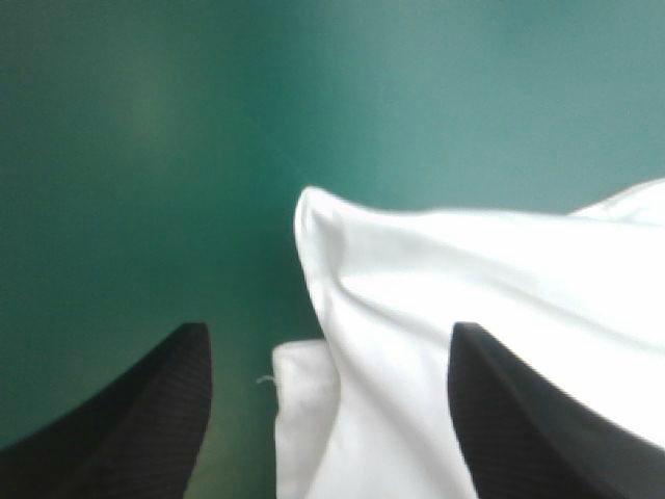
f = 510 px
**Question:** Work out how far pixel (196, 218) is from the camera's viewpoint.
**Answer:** Around 235 mm

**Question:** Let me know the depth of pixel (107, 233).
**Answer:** Around 239 mm

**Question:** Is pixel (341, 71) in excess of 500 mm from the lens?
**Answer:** No

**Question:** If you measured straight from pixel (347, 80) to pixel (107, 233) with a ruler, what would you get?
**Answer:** Around 131 mm

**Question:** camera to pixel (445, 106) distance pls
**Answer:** Around 227 mm

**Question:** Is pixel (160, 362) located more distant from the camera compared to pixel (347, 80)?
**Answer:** No

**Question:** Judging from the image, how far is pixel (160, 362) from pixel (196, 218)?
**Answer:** Around 146 mm

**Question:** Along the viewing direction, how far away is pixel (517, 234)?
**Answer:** Around 205 mm

